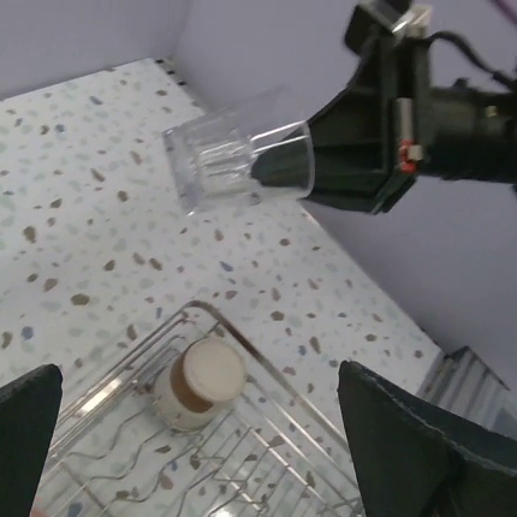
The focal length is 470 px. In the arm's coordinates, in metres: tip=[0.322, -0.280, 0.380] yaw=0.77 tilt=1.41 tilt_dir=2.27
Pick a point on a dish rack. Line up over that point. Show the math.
Dish rack: pixel (249, 493)
Going straight down, the gripper lands at: (63, 508)
Gap right in the picture ≈ 0.196 m
Gap up in the picture ≈ 0.025 m
Picture right, in the arm's axes = (cos(yaw), sin(yaw)) = (cos(0.77), sin(0.77)) = (0.718, 0.696)
Picture up, in the arm's axes = (-sin(yaw), cos(yaw)) = (-0.696, 0.718)
Move = gap right × picture right + gap up × picture up = 0.196 × (0.718, 0.696) + 0.025 × (-0.696, 0.718) = (0.123, 0.154) m
New position = tip + move = (0.322, -0.280) + (0.123, 0.154) = (0.445, -0.126) m
Distance to move = √(0.123² + 0.154²) = 0.197 m
Lined up before moving (within 0.02 m)? 0.197 ≥ 0.02, so no
